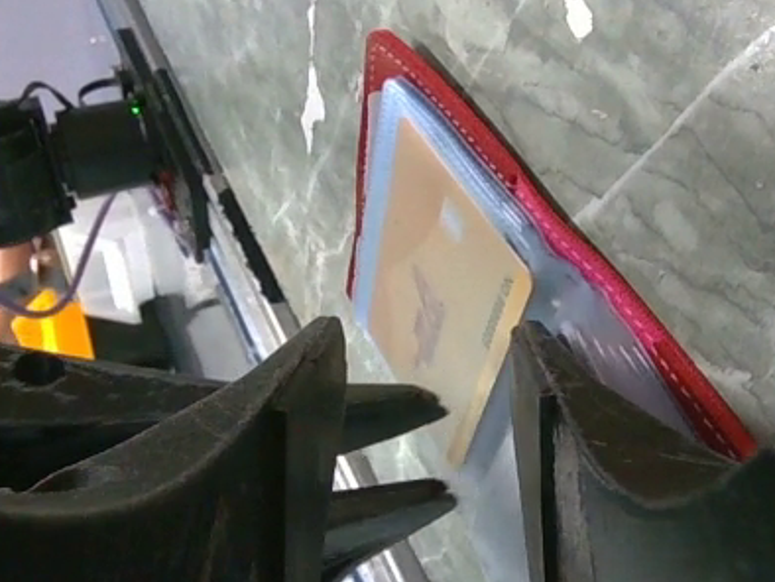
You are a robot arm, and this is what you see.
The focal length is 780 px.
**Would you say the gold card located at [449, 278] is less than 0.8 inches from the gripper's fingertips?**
no

